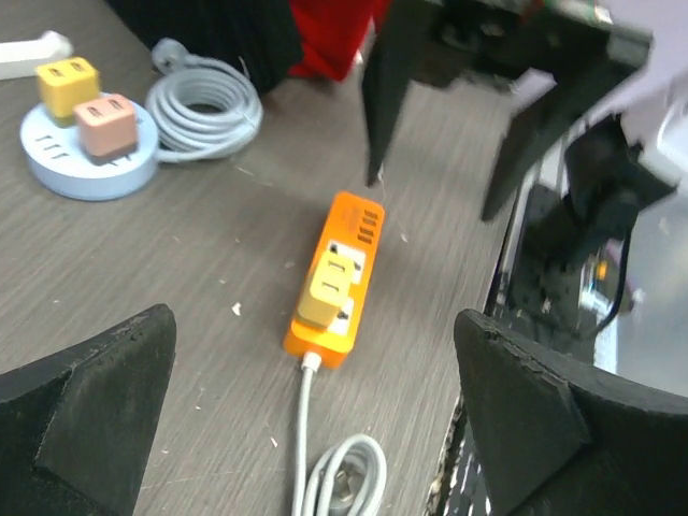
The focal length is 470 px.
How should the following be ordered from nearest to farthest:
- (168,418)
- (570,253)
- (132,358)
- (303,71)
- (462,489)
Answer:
1. (132,358)
2. (168,418)
3. (462,489)
4. (570,253)
5. (303,71)

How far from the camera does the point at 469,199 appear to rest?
20.84 inches

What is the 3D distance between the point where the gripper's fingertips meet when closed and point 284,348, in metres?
0.220

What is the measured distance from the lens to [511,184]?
11.52 inches

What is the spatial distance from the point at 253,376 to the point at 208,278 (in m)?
0.090

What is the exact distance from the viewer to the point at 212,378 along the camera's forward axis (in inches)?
12.99

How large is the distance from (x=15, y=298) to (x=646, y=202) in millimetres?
503

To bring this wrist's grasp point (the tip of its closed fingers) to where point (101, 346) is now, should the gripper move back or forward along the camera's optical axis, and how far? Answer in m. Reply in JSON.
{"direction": "back", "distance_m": 0.047}

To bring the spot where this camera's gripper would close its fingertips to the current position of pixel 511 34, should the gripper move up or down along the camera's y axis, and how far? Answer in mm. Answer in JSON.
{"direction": "up", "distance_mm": 136}

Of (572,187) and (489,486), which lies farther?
(572,187)

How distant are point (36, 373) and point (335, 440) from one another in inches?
10.77

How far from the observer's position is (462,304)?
0.439 meters

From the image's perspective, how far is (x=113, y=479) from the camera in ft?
0.334

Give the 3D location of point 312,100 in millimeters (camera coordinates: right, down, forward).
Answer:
(-38, -186, 550)

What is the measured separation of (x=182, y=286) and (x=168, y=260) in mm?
27

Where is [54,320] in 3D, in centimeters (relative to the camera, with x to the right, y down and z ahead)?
(-20.7, 4.5, 31.9)

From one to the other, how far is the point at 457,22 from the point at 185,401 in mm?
292

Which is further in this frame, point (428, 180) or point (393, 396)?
point (428, 180)

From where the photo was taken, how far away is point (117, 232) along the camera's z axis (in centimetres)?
37.4

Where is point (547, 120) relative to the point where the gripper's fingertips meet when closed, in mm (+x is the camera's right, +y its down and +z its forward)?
(124, -96, 117)

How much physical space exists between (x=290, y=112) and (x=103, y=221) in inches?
9.66

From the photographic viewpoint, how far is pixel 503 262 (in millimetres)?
488

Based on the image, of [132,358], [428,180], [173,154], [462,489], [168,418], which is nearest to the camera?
[132,358]

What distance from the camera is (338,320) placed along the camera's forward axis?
0.352 m

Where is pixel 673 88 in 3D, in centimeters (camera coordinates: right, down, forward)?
(25.7, -13.2, 37.3)

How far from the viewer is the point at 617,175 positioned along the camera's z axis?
0.393 m

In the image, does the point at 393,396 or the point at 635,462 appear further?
the point at 393,396
